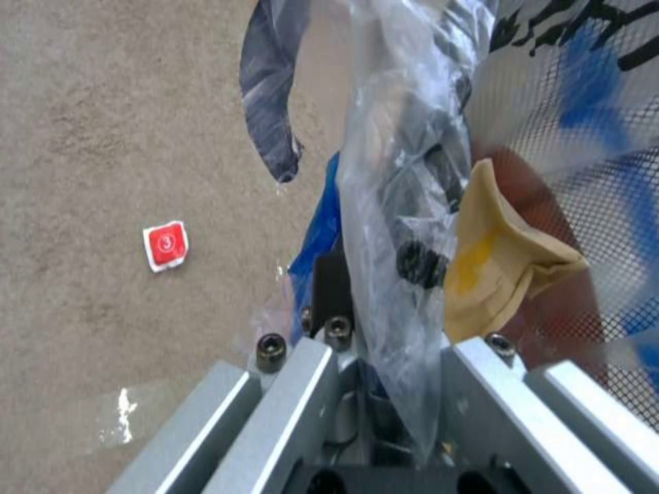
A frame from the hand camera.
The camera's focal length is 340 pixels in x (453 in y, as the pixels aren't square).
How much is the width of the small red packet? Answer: The small red packet measures 50 mm across.
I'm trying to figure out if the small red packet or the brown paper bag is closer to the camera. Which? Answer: For the small red packet versus the brown paper bag, closer to the camera is the brown paper bag.
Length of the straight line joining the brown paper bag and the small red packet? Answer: The segment joining the brown paper bag and the small red packet has a length of 370 mm.
